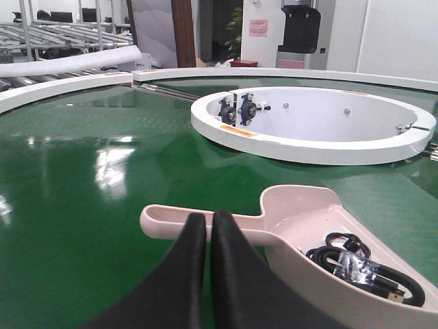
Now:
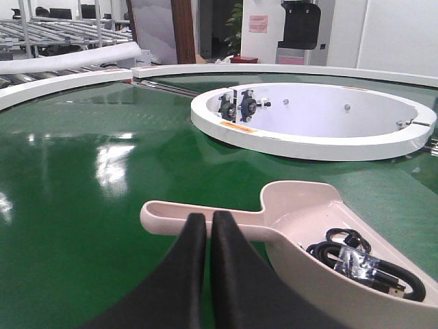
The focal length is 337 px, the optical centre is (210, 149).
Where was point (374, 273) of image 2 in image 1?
[373, 278]
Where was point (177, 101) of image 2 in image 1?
[177, 104]
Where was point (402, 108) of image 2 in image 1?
[402, 113]
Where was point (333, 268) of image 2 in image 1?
[333, 273]
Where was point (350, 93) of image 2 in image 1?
[349, 97]
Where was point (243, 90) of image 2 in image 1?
[244, 94]
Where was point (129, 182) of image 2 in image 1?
[128, 186]
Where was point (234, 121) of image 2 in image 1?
[234, 125]
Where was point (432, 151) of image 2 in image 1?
[432, 156]
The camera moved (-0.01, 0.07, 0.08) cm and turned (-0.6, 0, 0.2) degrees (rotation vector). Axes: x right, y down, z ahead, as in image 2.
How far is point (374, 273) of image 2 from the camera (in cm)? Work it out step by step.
Same point in image 1: (373, 278)
Lens distortion: small
Without the rotation = (373, 278) rotated by (0.6, 0, -0.2) degrees = (373, 273)
Shift in x = 373 - 374 = -1 px, too small to triangulate
Depth ≈ 31.3 cm
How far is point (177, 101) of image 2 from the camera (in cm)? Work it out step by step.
Same point in image 1: (177, 104)
Lens distortion: small
Without the rotation = (177, 104) rotated by (0.6, 0, -0.2) degrees = (177, 101)
Shift in x = 177 - 177 = 0 px, too small to triangulate
Depth ≈ 104.3 cm
